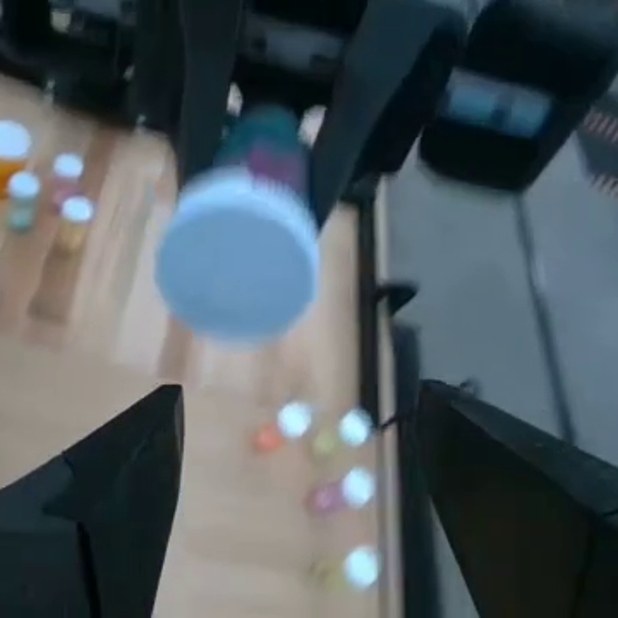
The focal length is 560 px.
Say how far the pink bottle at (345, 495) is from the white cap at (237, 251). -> 39.8 centimeters.
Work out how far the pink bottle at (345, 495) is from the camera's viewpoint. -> 44.3 centimeters.
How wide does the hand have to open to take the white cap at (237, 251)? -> 2.5 centimeters.
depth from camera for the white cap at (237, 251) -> 8.6 centimeters.
